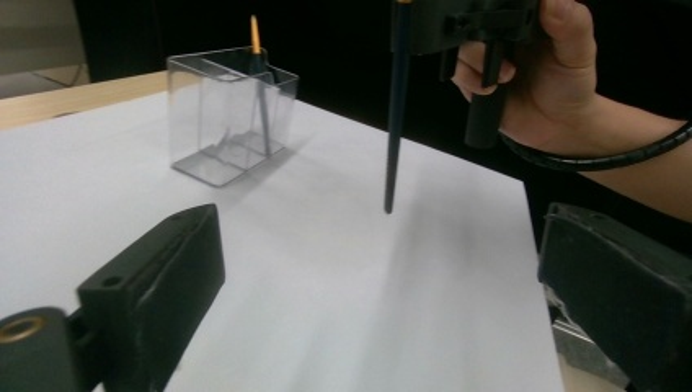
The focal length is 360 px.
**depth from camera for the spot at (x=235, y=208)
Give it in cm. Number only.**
30.5

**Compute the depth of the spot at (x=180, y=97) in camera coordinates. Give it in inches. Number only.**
11.4

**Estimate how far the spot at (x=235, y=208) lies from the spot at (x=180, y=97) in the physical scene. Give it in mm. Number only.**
102

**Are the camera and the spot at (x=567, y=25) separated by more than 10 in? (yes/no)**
No

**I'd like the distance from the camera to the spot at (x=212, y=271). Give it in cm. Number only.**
8.7

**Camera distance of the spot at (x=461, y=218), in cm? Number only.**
38.7

